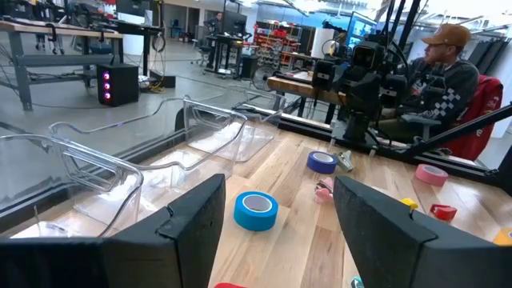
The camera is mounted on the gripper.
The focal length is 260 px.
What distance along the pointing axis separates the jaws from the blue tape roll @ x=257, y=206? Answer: around 222 mm
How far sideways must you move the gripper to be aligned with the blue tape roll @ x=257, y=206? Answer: left 12 mm
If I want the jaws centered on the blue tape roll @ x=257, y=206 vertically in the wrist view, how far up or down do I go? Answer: down 152 mm
